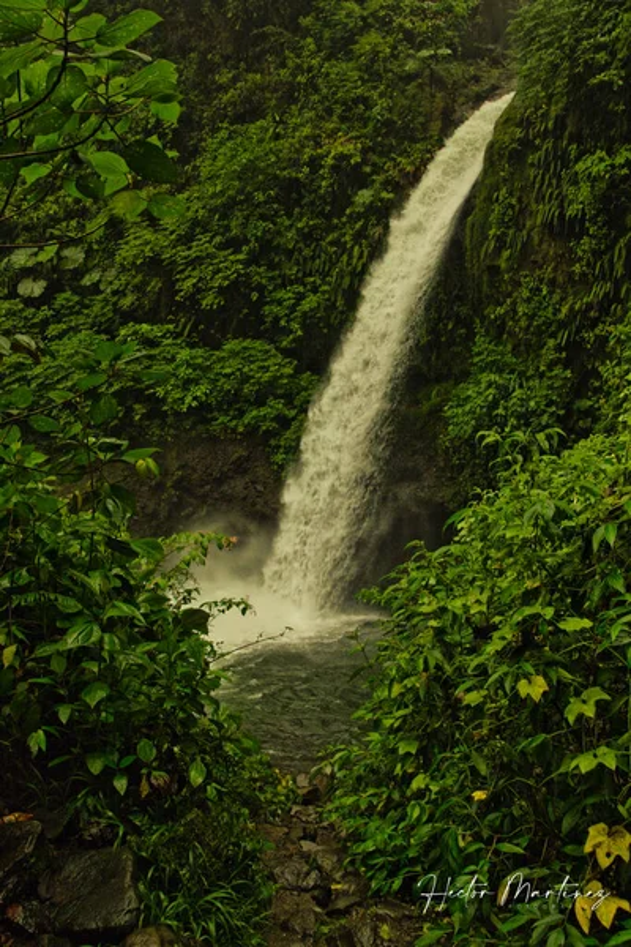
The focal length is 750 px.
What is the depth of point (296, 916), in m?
3.103
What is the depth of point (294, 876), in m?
3.342
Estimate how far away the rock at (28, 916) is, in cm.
248.0
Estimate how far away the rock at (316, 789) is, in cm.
429.3
